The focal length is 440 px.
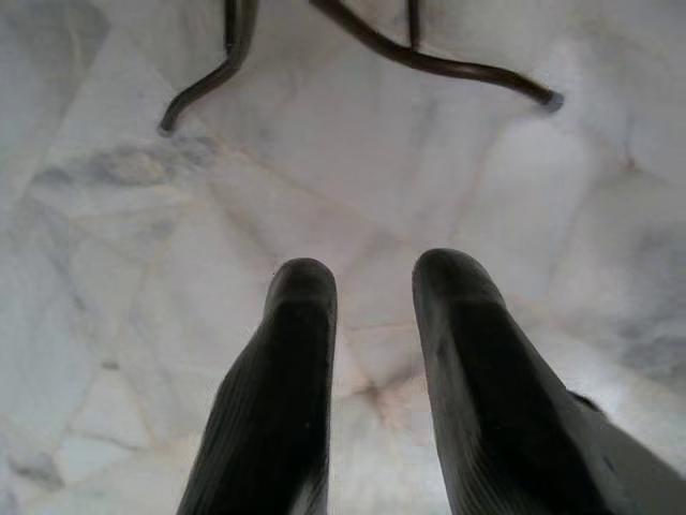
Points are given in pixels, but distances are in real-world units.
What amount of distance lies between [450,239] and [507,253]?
8.3 centimetres

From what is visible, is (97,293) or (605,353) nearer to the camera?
(605,353)

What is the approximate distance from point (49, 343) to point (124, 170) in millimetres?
337

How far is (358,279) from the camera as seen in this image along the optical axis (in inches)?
26.91

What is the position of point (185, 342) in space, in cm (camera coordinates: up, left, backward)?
(-13.9, 26.3, -73.8)

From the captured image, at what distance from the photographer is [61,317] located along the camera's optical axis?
2.616ft

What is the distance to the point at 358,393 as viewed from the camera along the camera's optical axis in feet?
2.214

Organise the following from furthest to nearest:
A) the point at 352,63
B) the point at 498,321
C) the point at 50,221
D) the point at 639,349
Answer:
the point at 50,221
the point at 352,63
the point at 639,349
the point at 498,321

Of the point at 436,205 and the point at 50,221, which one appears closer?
the point at 436,205

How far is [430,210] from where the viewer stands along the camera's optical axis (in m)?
0.673

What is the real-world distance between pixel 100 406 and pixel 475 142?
2.479 ft

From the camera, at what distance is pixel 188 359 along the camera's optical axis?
28.92 inches

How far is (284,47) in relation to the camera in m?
0.761

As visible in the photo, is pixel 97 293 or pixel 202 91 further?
pixel 97 293

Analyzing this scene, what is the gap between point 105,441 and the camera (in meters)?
0.763

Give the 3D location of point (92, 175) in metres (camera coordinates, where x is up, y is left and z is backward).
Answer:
(0.151, 0.459, -0.811)

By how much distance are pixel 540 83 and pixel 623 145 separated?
0.147 meters

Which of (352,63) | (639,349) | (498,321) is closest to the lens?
(498,321)

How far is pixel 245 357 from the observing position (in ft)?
0.223

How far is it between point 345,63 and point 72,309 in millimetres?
637

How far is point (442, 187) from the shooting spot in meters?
0.673

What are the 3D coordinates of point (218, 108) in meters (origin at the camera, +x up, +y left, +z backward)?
(0.258, 0.220, -0.771)

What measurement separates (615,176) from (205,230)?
24.78 inches
